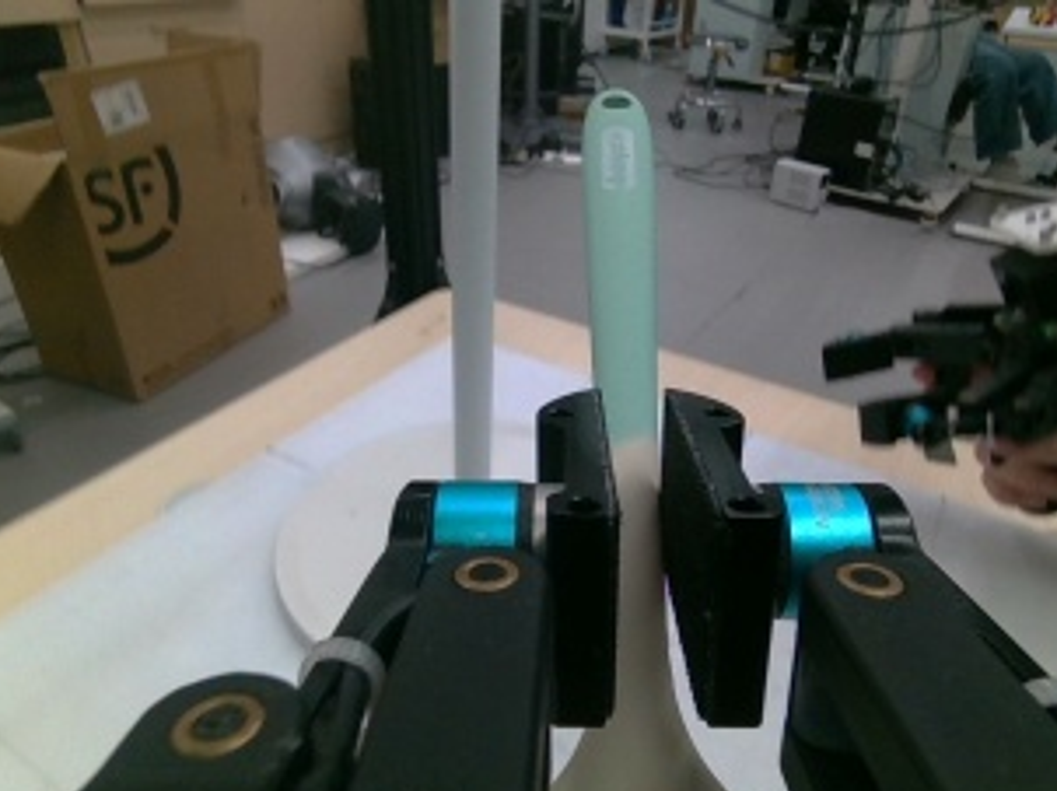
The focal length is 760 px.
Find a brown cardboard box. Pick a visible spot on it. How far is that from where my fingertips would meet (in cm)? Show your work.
Where the fingertips would meet: pixel (625, 470), depth ≈ 11.4 cm
Brown cardboard box: pixel (120, 190), depth ≈ 148.1 cm
Forward = object depth - fingertip depth = 148.1 - 11.4 = 136.7 cm
Right of the fingertips ≈ -87.3 cm
Down from the fingertips ≈ -45.8 cm
Distance = √(forward² + right² + down²) = √(136.7² + (-87.3)² + (-45.8)²) = 168.5 cm
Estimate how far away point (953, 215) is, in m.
2.98
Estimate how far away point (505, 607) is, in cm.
6.5
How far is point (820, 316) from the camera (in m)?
2.15
